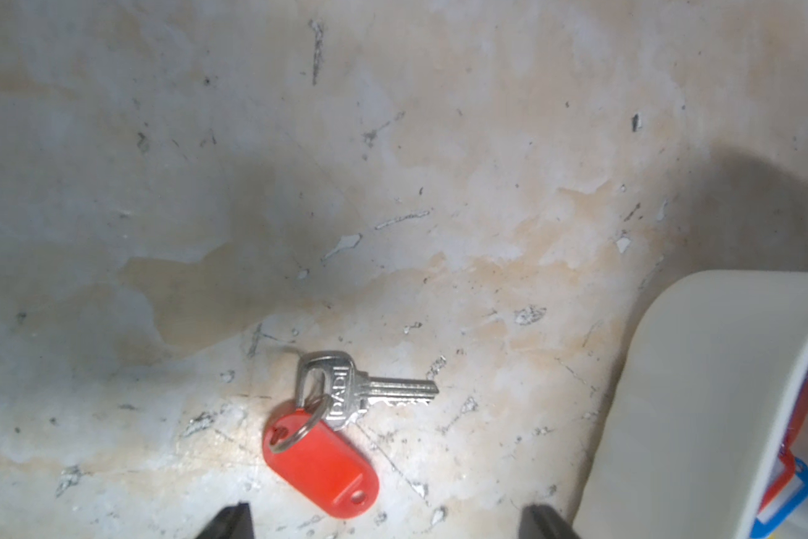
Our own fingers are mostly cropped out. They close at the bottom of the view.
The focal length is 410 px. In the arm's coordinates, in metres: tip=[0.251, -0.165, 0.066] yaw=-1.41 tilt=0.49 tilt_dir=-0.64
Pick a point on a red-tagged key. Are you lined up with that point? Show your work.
Red-tagged key: pixel (321, 464)
Spot straight below the gripper: (346, 422)
Error right in the picture ≈ -0.009 m
Error up in the picture ≈ -0.011 m
Picture right, in the arm's axes = (cos(yaw), sin(yaw)) = (cos(-1.41), sin(-1.41)) = (0.160, -0.987)
Picture up, in the arm's axes = (-sin(yaw), cos(yaw)) = (0.987, 0.160)
Move = error right × picture right + error up × picture up = -0.009 × (0.160, -0.987) + (-0.011) × (0.987, 0.160) = (-0.012, 0.007) m
Goal = tip + move = (0.251, -0.165) + (-0.012, 0.007) = (0.239, -0.158) m
Distance to move = √((-0.012)² + 0.007²) = 0.014 m
Lined up (within 0.02 m)? 0.014 < 0.02, so yes
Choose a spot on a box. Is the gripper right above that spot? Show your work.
Box: pixel (687, 432)
Spot straight below the gripper: (346, 422)
Error right in the picture ≈ 0.113 m
Error up in the picture ≈ -0.004 m
Picture right, in the arm's axes = (cos(yaw), sin(yaw)) = (cos(-1.41), sin(-1.41)) = (0.160, -0.987)
Picture up, in the arm's axes = (-sin(yaw), cos(yaw)) = (0.987, 0.160)
Move = error right × picture right + error up × picture up = 0.113 × (0.160, -0.987) + (-0.004) × (0.987, 0.160) = (0.014, -0.112) m
Goal = tip + move = (0.251, -0.165) + (0.014, -0.112) = (0.265, -0.277) m
Distance to move = √(0.014² + (-0.112)²) = 0.113 m
Lined up (within 0.02 m)? 0.113 ≥ 0.02, so no
